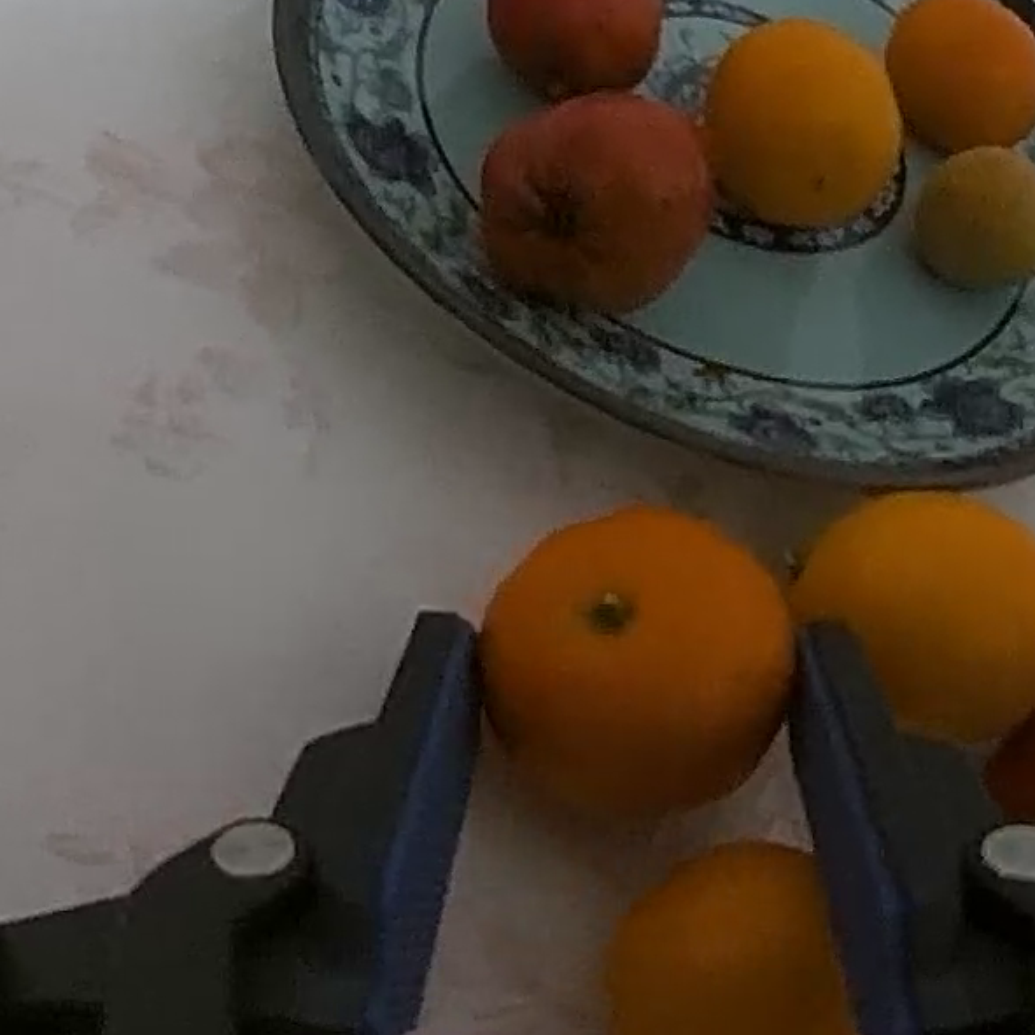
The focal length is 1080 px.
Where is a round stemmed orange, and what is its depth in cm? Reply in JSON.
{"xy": [631, 659], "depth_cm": 10.7}
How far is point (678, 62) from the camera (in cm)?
20.2
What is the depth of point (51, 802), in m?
0.105
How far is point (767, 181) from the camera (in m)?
0.167
